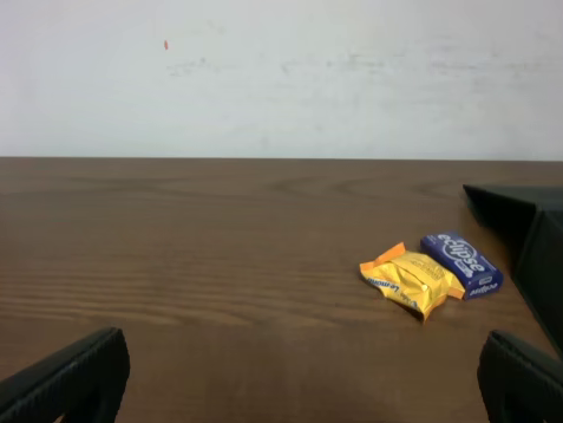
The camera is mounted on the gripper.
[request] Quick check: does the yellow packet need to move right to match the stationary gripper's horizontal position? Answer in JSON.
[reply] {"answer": false}
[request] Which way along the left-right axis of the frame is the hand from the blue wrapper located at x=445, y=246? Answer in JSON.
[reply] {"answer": "left"}
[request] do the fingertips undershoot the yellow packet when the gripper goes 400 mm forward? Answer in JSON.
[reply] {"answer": false}
